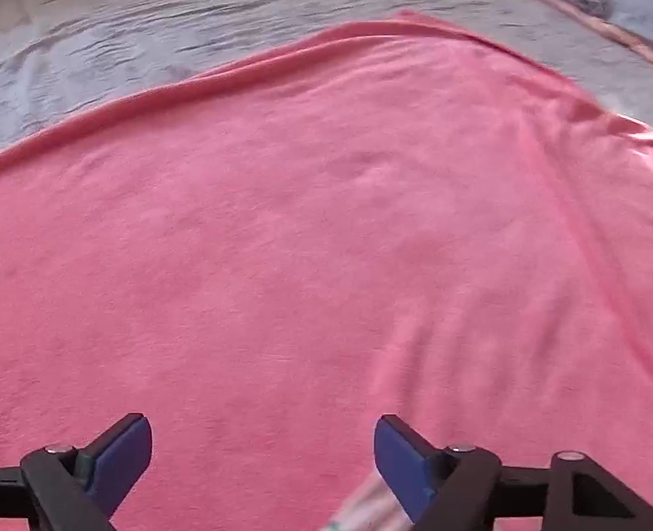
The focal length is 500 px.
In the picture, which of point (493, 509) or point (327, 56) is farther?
point (327, 56)

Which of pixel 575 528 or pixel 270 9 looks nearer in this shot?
pixel 575 528

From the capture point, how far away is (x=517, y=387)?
0.623 ft

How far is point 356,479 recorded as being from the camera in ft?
0.540

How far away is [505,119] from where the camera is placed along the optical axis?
323mm

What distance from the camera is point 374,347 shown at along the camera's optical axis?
202mm

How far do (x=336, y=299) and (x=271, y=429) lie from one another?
0.066 m

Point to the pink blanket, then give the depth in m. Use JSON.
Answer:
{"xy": [264, 246], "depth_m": 0.236}

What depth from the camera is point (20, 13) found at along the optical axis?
17.93 inches

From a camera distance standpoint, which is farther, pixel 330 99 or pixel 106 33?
pixel 106 33

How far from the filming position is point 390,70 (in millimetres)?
359

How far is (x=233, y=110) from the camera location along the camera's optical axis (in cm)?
31.3

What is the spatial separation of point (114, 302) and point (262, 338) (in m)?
0.071

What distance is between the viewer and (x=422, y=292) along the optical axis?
0.221 m

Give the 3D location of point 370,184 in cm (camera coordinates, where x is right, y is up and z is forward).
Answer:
(2.4, 4.4, 26.9)

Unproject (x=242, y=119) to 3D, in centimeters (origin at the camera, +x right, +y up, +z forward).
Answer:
(-5.2, 9.4, 30.6)

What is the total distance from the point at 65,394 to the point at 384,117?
0.813 ft

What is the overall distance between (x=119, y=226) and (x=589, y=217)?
260 millimetres
